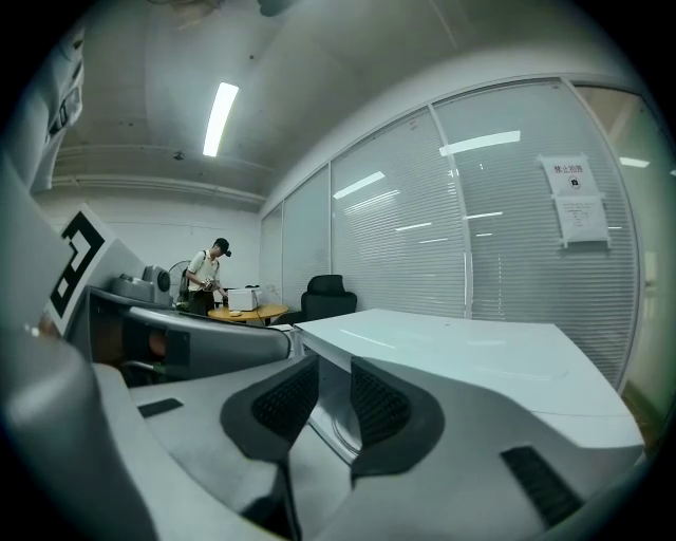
<question>Out of the surface at x=451, y=284 and the surface at x=236, y=277, which is closer in?</question>
<answer>the surface at x=451, y=284</answer>
<question>distance from camera to the surface at x=371, y=371? No need to be exact.</question>
<answer>81 mm</answer>
<question>What's the camera's distance to the surface at x=270, y=384? No need to be exact.</question>
<answer>65 mm</answer>
<question>Is distance camera to the surface at x=299, y=216 smaller than 3500 mm?</question>
<answer>yes</answer>
<question>What distance is the surface at x=430, y=167 from the camera at? No need to be exact.</question>
<answer>815 mm</answer>
